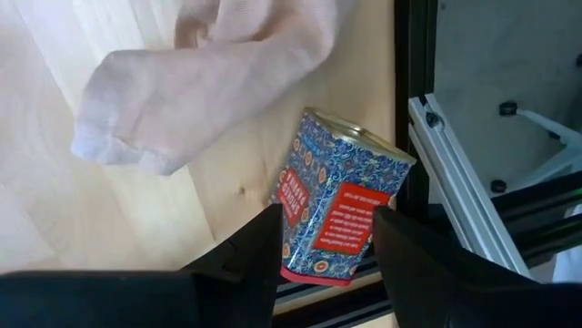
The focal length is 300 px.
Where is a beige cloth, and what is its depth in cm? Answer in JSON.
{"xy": [168, 97], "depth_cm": 12.1}
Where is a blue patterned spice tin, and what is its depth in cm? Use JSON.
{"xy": [344, 172], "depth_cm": 13.4}
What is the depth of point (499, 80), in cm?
117.4
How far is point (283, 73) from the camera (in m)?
0.136
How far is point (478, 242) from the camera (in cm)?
17.2
